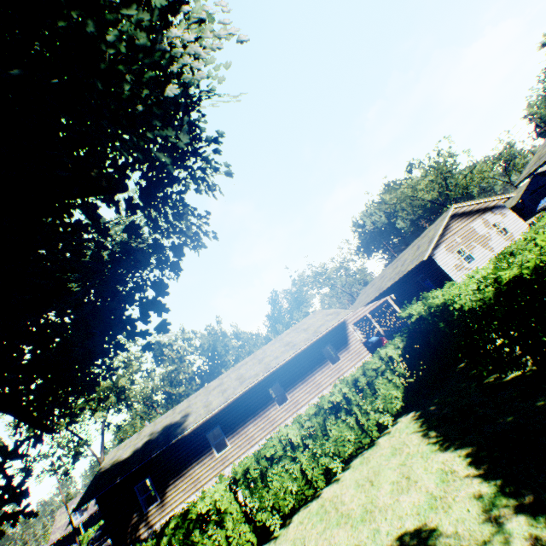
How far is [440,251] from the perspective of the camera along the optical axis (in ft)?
74.7

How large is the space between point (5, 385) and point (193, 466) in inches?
518

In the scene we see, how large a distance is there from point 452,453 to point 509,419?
1.56 metres

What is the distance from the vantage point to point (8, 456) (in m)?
5.95

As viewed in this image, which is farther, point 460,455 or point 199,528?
point 199,528

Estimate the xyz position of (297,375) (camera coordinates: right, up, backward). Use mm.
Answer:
(1820, -7696, -20438)

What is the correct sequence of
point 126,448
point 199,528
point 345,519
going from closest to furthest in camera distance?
point 345,519 < point 199,528 < point 126,448

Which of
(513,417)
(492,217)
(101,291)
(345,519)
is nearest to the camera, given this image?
(513,417)

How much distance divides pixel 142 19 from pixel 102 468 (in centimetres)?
2511

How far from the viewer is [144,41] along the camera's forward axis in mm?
5207

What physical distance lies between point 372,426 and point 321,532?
376cm

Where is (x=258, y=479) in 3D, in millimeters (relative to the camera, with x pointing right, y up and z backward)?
(-473, -6922, -9172)

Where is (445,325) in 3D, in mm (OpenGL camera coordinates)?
(5814, -1766, -9188)

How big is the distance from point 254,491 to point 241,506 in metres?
0.94

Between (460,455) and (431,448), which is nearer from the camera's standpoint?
(460,455)

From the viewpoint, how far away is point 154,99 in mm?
6871

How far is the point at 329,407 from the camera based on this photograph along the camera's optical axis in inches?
400

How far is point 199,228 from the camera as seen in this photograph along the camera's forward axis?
32.2ft

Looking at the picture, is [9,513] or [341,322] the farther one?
[341,322]

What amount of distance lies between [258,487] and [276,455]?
44.2 inches

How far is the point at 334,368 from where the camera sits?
2083cm

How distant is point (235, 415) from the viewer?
19.1m

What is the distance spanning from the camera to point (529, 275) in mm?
5215
